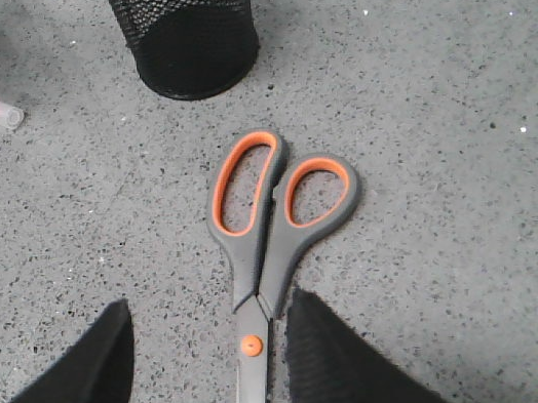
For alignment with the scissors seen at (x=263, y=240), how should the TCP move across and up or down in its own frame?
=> 27 millimeters right, 40 millimeters down
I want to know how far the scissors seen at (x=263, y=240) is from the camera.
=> 258 millimeters
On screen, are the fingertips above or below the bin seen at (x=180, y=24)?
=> below
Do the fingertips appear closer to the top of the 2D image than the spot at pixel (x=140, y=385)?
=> yes
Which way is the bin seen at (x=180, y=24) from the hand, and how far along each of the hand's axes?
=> 16 millimeters left, 63 millimeters up, 191 millimeters forward
